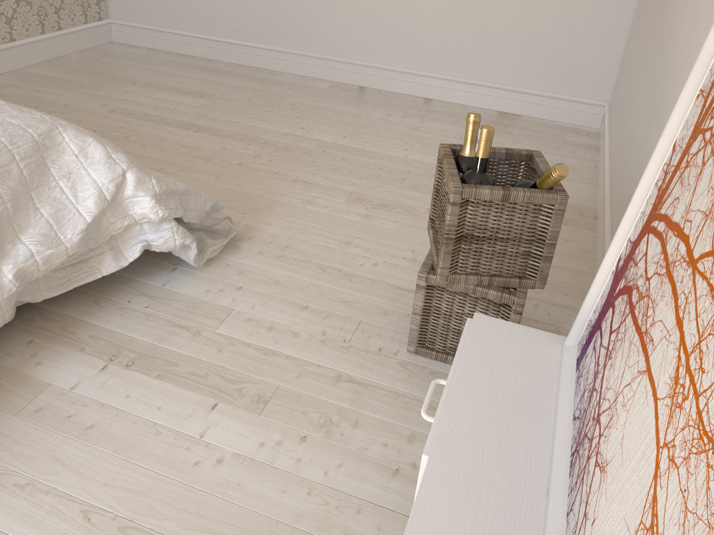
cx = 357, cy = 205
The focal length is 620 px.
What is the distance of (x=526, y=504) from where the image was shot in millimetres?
803

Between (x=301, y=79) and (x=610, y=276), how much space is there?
10.4ft

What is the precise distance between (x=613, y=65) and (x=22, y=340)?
3.04 meters

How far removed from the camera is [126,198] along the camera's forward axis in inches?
68.5

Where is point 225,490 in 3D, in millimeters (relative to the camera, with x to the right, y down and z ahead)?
(-275, 596, 1287)

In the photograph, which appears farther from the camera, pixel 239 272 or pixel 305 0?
pixel 305 0

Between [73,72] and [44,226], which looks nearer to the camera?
[44,226]

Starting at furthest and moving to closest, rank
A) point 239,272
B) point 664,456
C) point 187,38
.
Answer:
point 187,38, point 239,272, point 664,456

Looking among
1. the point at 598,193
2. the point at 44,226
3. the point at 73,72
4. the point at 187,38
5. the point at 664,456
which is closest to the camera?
the point at 664,456

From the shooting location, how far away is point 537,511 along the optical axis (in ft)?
2.61

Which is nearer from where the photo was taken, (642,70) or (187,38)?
(642,70)

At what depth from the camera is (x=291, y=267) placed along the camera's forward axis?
2.03m

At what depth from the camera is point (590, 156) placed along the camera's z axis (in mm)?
3094

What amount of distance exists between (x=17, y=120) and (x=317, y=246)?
996 millimetres

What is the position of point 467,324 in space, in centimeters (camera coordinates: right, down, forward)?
(20, 22, 114)

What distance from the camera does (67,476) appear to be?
1.29 m

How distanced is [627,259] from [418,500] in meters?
0.44

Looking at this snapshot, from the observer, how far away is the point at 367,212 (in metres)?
2.41

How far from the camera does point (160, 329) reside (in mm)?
1716

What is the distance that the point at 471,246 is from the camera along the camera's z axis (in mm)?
1505

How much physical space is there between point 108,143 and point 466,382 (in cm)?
127

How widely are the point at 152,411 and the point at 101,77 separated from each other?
2.71 metres

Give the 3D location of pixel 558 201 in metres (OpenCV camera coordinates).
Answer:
(0.47, -0.01, 1.43)
